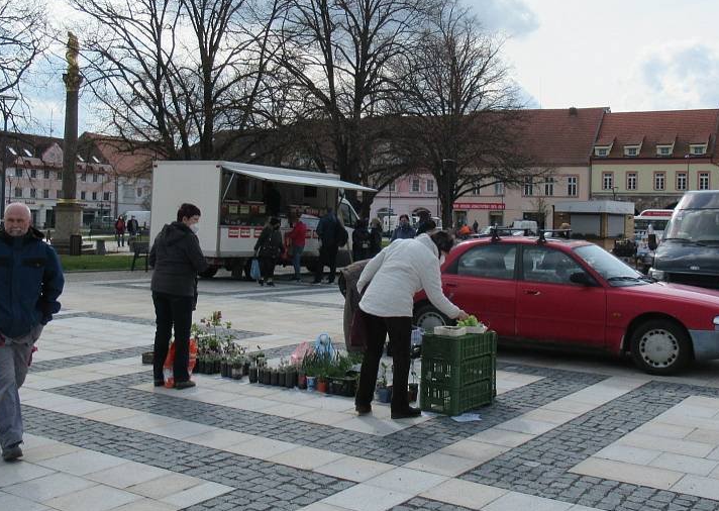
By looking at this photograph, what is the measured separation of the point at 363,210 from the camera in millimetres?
36966

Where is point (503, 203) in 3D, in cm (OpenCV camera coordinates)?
(1301, -471, 7815)

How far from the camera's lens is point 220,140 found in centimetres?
3257

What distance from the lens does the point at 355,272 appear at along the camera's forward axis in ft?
30.6

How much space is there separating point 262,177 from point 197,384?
13324mm

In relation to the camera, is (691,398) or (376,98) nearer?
(691,398)

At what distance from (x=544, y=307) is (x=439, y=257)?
331 centimetres

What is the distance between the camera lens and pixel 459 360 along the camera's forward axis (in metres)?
7.24

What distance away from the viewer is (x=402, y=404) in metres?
7.26

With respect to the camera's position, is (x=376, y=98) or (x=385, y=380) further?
(x=376, y=98)

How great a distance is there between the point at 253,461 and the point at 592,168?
244ft

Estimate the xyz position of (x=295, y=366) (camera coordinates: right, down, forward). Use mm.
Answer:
(-650, 1120, 8723)

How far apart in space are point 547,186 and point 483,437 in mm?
74332

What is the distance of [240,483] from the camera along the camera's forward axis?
5504 millimetres

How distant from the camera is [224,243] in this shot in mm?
21723

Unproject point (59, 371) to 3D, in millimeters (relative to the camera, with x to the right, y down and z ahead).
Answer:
(-3234, 1245, 9225)

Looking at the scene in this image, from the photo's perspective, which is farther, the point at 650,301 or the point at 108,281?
the point at 108,281

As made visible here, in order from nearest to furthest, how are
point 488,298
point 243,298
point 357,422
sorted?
point 357,422, point 488,298, point 243,298

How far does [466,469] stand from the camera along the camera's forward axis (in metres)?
5.91

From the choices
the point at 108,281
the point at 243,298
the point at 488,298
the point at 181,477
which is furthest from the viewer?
the point at 108,281

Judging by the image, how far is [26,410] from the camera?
7388mm

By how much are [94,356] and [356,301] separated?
328 cm

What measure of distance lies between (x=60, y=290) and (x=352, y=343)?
8.23ft
